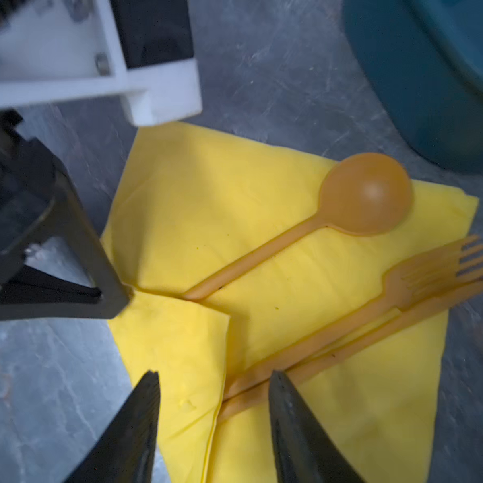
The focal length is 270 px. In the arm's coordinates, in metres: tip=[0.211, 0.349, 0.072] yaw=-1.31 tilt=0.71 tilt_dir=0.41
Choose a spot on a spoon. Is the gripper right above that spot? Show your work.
Spoon: pixel (362, 194)
Going straight down, the gripper lands at: (222, 357)
Gap right in the image: about 0.075 m
Gap up in the image: about 0.077 m
Image right, in the arm's axes = (cos(yaw), sin(yaw)) = (cos(-1.31), sin(-1.31)) = (0.258, -0.966)
Image up, in the arm's axes = (-sin(yaw), cos(yaw)) = (0.966, 0.258)
Move = gap right * image right + gap up * image up = 0.075 * (0.258, -0.966) + 0.077 * (0.966, 0.258) = (0.094, -0.053) m
Target = tip + move = (0.211, 0.349) + (0.094, -0.053) = (0.305, 0.296) m
Distance to move = sqrt(0.094^2 + (-0.053)^2) = 0.108 m
Lined up (within 0.02 m)? 0.108 >= 0.02, so no
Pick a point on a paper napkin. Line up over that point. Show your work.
Paper napkin: pixel (220, 196)
Going straight down, the gripper lands at: (222, 357)
Gap right in the image: about -0.001 m
Gap up in the image: about 0.086 m
Image right, in the arm's axes = (cos(yaw), sin(yaw)) = (cos(-1.31), sin(-1.31)) = (0.258, -0.966)
Image up, in the arm's axes = (-sin(yaw), cos(yaw)) = (0.966, 0.258)
Move = gap right * image right + gap up * image up = -0.001 * (0.258, -0.966) + 0.086 * (0.966, 0.258) = (0.083, 0.023) m
Target = tip + move = (0.211, 0.349) + (0.083, 0.023) = (0.294, 0.372) m
Distance to move = sqrt(0.083^2 + 0.023^2) = 0.086 m
Already lined up (within 0.02 m)? 0.086 >= 0.02, so no
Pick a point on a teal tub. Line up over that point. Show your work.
Teal tub: pixel (450, 83)
Going straight down, the gripper lands at: (222, 357)
Gap right in the image: about 0.100 m
Gap up in the image: about 0.108 m
Image right, in the arm's axes = (cos(yaw), sin(yaw)) = (cos(-1.31), sin(-1.31)) = (0.258, -0.966)
Image up, in the arm's axes = (-sin(yaw), cos(yaw)) = (0.966, 0.258)
Move = gap right * image right + gap up * image up = 0.100 * (0.258, -0.966) + 0.108 * (0.966, 0.258) = (0.130, -0.069) m
Target = tip + move = (0.211, 0.349) + (0.130, -0.069) = (0.341, 0.280) m
Distance to move = sqrt(0.130^2 + (-0.069)^2) = 0.147 m
Already lined up (within 0.02 m)? 0.147 >= 0.02, so no
